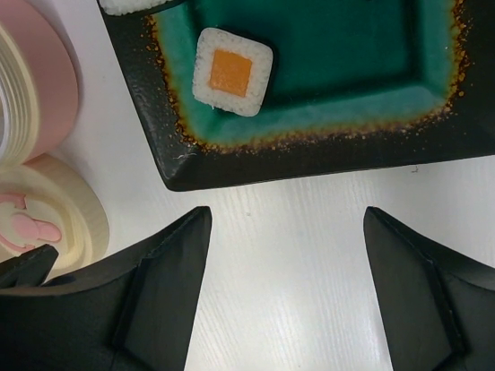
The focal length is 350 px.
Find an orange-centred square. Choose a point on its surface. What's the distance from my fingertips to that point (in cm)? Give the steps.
Where the fingertips would meet: at (286, 214), depth ≈ 14.9 cm
Orange-centred square: at (230, 66), depth ≈ 18.3 cm
Forward = object depth − fingertip depth = 18.3 − 14.9 = 3.4 cm
Right of the fingertips ≈ -3.0 cm
Down from the fingertips ≈ -7.3 cm
Straight-line distance = √(forward² + right² + down²) = √(3.4² + (-3.0)² + (-7.3)²) = 8.6 cm
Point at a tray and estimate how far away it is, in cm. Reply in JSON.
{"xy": [397, 75], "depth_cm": 19.0}
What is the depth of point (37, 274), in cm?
23.1
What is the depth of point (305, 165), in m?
0.206
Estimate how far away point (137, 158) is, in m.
0.252
